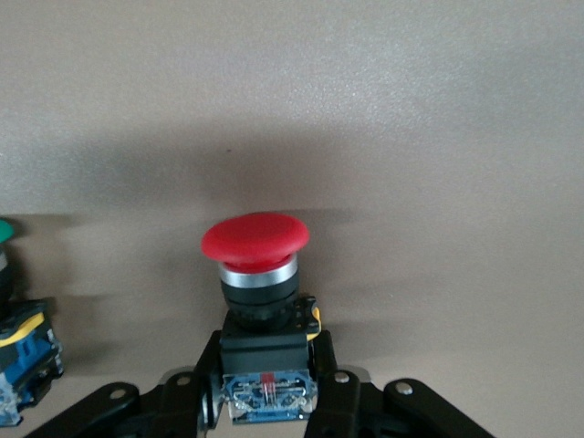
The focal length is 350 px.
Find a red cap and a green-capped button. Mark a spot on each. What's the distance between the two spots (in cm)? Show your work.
Red cap: at (256, 242), depth ≈ 12.5 cm
Green-capped button: at (6, 230), depth ≈ 13.8 cm
Offset in the image plane ≈ 10.1 cm
Depth offset = 13.8 − 12.5 = 1.3 cm
Straight-line distance = √(offset in the image plane² + depth offset²) = √(10.1² + 1.3²) = 10.2 cm
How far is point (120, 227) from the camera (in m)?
0.15
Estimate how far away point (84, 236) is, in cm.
14.8
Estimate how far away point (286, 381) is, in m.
0.14
